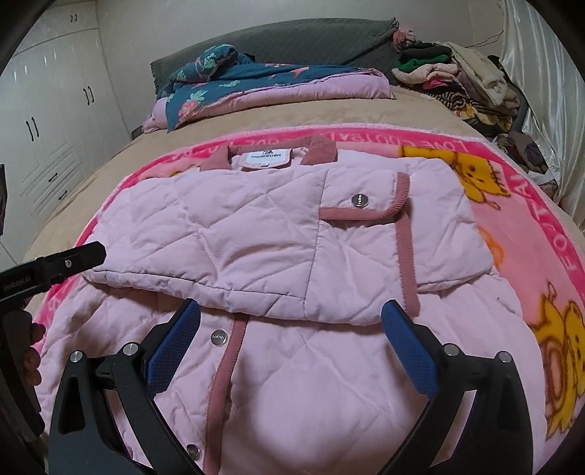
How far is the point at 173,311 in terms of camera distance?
0.575 feet

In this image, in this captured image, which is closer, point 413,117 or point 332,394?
point 332,394

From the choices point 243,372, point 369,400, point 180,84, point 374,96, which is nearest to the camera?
point 369,400

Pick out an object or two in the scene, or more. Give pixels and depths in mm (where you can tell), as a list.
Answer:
- pink quilted jacket [277, 234]: 173 mm
- pink blanket [541, 234]

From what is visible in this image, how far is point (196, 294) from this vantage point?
0.524ft

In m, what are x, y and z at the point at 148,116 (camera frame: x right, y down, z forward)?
(-1.573, -1.361, 1.842)

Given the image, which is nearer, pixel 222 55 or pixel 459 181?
pixel 459 181

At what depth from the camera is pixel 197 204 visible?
0.659 ft

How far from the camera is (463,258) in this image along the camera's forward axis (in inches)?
6.01

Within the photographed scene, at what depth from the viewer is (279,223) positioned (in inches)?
7.01

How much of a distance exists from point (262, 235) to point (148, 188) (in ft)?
0.712

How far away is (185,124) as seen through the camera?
102.7 cm

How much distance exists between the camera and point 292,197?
0.191 metres

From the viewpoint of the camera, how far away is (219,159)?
1.189 ft

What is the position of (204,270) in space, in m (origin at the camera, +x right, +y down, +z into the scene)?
(-0.067, 0.025, 0.164)

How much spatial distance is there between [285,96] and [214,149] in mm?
624

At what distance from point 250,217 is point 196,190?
84 mm

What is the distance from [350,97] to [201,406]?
1.145m
